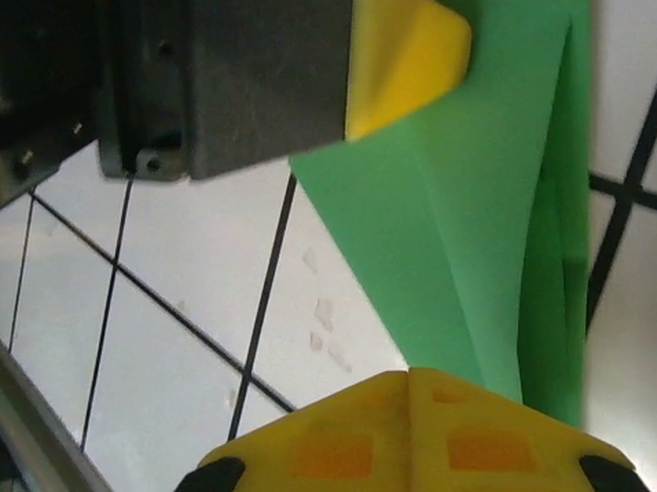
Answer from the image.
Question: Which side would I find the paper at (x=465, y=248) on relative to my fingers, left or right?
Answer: right

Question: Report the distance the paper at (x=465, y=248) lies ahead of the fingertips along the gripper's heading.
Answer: about 5.0 centimeters

